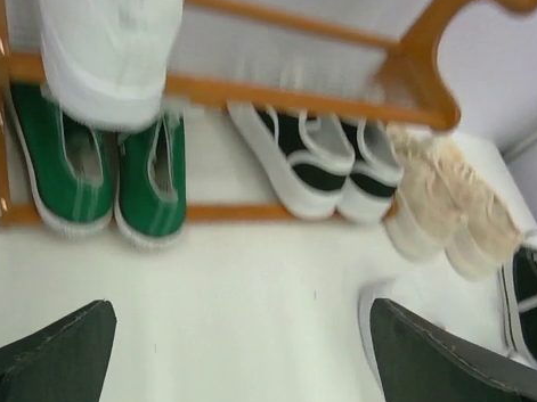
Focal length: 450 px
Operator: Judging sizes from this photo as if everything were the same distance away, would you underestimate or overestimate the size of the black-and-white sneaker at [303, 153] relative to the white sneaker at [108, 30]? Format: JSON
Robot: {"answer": "underestimate"}
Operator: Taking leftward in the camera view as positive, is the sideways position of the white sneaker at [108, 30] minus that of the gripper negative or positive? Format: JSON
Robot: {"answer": "positive"}
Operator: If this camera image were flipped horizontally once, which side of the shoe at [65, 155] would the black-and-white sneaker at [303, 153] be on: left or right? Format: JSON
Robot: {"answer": "left"}
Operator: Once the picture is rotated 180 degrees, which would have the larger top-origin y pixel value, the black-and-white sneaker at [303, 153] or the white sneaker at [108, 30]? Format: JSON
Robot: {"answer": "the white sneaker"}
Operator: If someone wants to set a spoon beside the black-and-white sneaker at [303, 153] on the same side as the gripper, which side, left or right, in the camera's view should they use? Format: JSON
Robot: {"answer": "left"}
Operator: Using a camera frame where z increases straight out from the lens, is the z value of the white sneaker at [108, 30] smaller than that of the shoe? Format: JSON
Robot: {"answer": "yes"}
